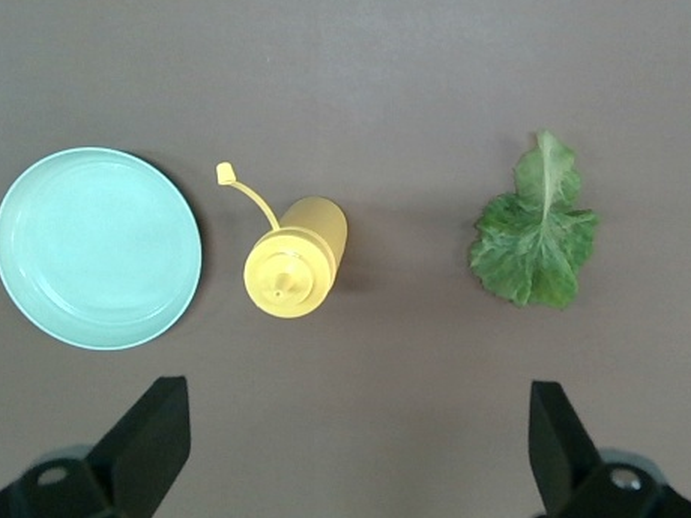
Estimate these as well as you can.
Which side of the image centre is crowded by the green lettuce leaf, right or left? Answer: right
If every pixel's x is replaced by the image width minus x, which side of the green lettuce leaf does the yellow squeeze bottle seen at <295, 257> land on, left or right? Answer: right
